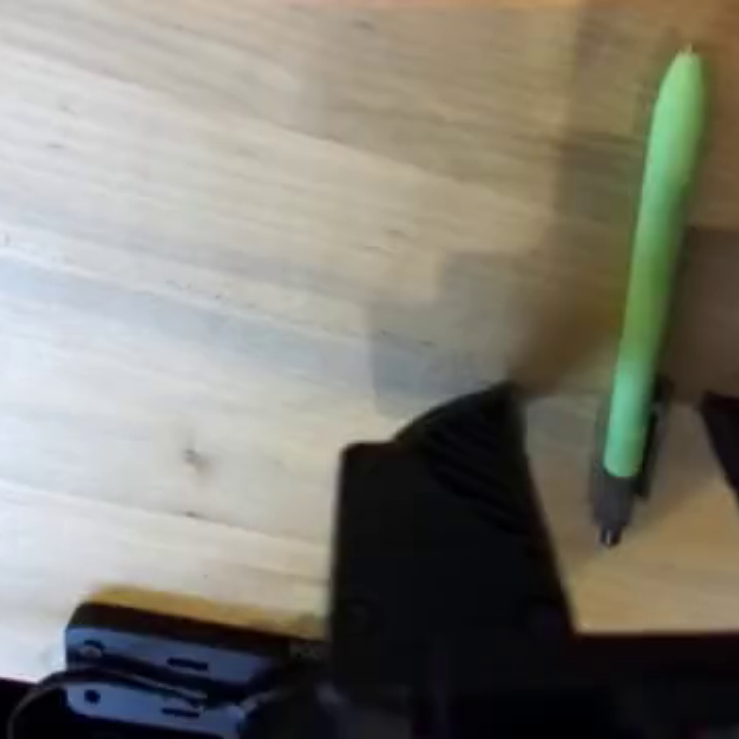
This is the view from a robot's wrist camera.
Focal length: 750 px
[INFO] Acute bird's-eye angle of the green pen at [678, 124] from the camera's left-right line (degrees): 85°
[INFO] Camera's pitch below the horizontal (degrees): 53°
